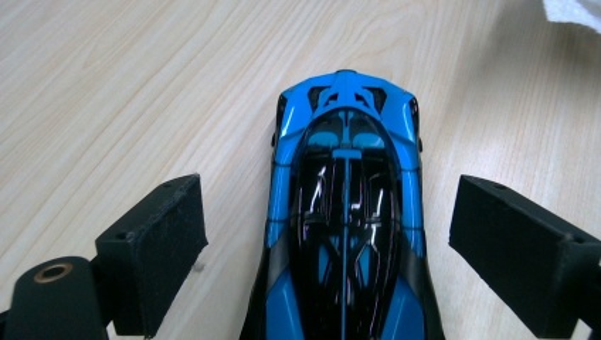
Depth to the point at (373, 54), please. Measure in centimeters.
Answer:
It's 18.8 cm away.
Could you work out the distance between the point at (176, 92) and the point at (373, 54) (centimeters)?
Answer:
Around 12.4 cm.
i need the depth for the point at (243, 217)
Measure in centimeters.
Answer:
Its depth is about 15.0 cm.
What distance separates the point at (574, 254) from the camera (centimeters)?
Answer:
6.1 cm, roughly.
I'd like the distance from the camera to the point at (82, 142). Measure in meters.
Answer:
Looks like 0.180 m.
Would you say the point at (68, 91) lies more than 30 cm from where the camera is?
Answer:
No
